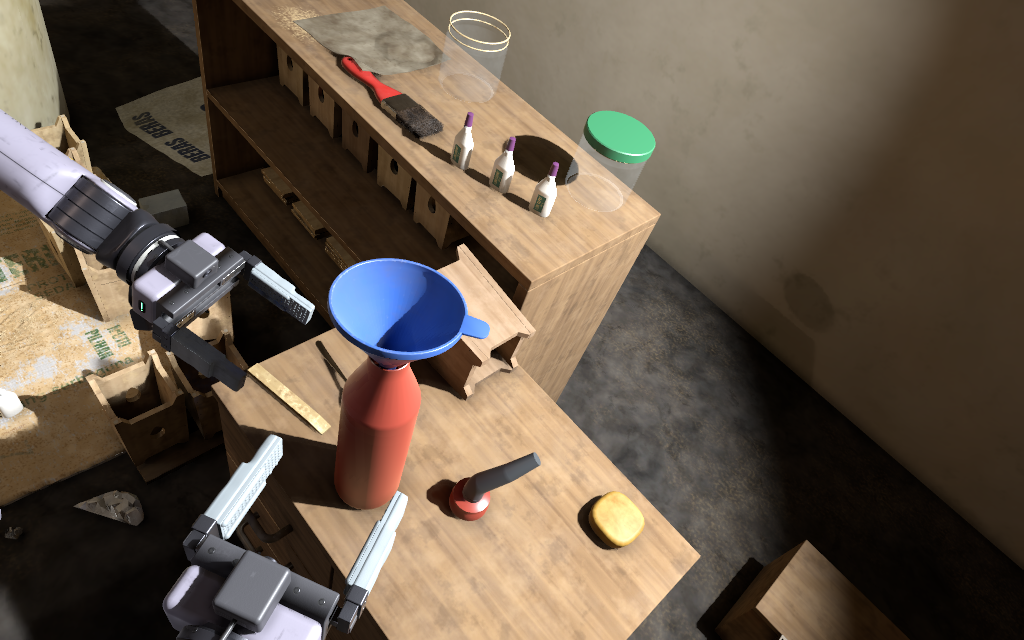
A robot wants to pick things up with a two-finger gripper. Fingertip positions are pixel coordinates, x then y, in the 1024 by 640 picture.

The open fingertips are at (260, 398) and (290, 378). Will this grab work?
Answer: Yes

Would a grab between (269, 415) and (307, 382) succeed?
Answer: Yes

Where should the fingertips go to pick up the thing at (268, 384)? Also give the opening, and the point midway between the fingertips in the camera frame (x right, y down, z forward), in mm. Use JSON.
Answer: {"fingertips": [[276, 408], [302, 388]], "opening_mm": 41, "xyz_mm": [-279, 99, 808]}

